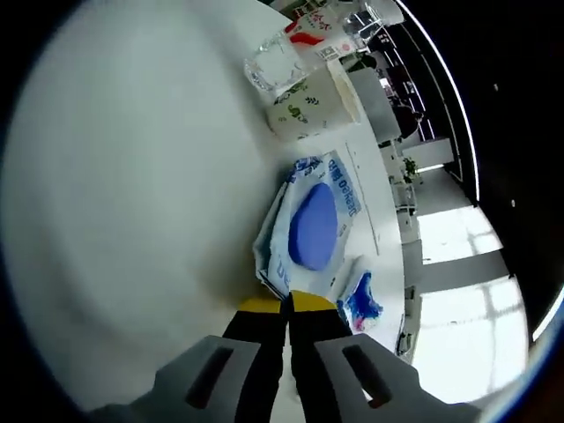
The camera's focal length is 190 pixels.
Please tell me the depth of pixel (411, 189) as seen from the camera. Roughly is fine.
2707 millimetres
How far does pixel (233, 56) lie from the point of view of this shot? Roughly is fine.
151 millimetres
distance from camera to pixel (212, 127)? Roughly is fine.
125 millimetres
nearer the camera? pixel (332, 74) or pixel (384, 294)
Pixel (332, 74)
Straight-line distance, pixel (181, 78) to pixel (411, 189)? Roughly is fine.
3448 millimetres
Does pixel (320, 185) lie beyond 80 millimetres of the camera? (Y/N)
Y
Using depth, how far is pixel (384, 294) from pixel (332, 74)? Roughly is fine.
588 millimetres
